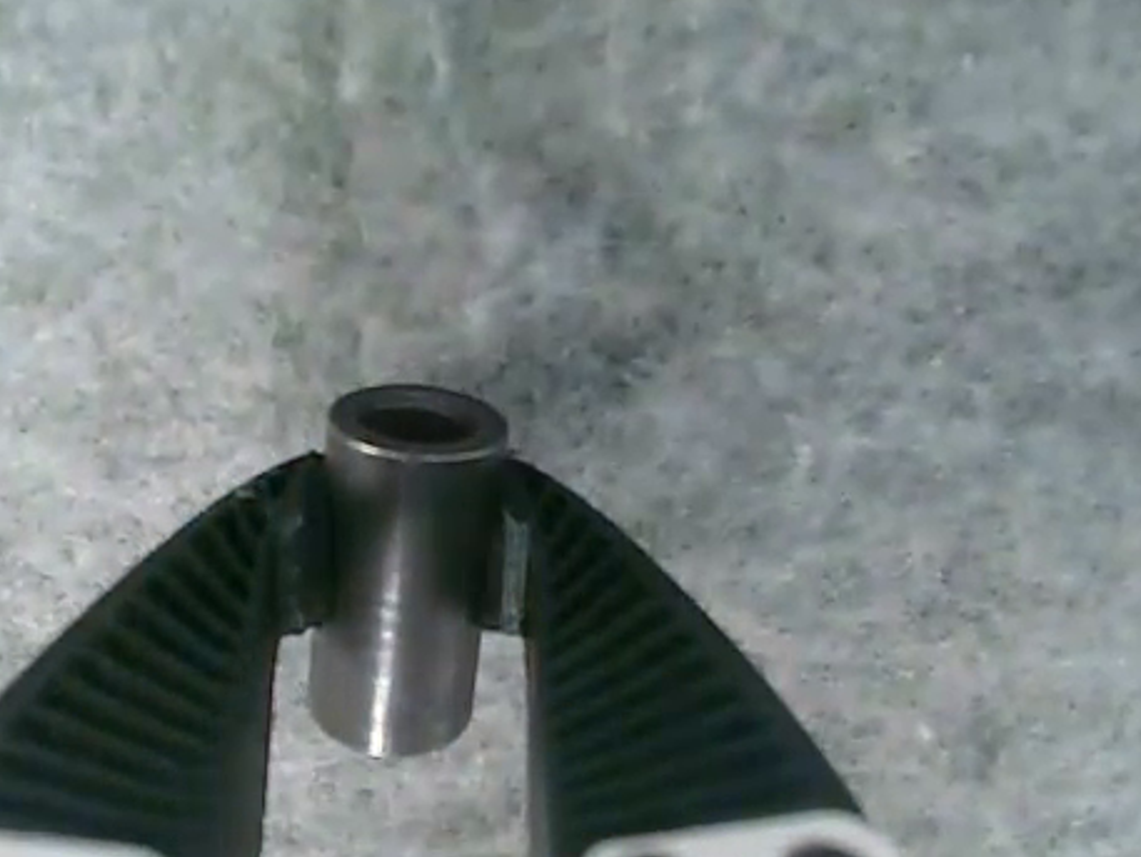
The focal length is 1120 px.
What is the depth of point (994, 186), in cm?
12.2
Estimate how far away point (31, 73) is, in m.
0.12
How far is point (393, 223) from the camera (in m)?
0.12
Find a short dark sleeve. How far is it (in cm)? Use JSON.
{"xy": [400, 650], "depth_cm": 11.8}
